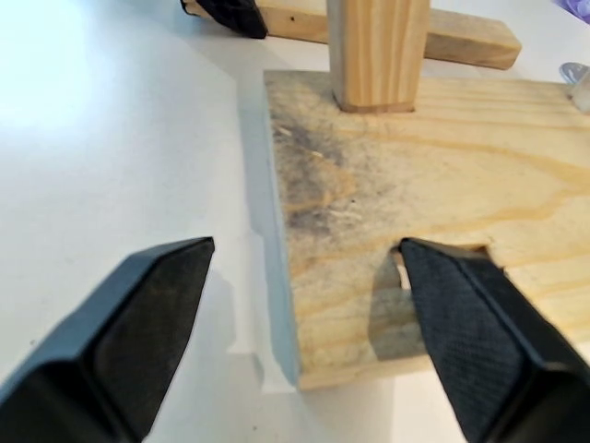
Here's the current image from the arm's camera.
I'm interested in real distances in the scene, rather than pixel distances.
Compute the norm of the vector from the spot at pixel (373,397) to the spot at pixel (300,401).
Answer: 0.027 m.
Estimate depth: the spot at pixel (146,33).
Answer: 0.214 m.
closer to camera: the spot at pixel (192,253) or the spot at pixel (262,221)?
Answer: The spot at pixel (192,253).
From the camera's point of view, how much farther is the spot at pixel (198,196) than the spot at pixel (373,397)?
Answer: 0.040 m.
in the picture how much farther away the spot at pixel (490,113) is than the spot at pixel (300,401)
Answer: 0.053 m.
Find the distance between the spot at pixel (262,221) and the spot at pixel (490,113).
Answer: 0.138 m.
